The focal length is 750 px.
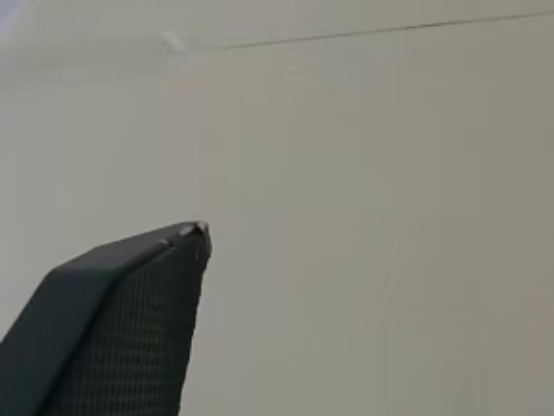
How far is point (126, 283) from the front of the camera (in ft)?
0.258

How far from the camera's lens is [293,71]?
35.1cm

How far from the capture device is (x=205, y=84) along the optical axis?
1.188 feet

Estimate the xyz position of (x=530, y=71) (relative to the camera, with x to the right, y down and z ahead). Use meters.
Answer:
(0.107, -0.058, 0.303)

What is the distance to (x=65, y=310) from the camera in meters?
0.073

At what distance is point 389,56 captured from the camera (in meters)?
0.340

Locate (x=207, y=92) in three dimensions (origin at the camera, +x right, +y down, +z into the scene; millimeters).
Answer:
(-32, -54, 357)

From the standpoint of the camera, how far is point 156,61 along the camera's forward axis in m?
0.391

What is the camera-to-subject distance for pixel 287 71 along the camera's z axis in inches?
13.85

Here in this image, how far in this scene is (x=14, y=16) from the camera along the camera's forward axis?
0.476m

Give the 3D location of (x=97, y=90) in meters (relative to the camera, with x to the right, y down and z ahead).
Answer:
(-0.088, -0.059, 0.385)

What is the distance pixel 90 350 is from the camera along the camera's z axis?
7.0 cm

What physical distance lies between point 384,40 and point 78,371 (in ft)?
0.999
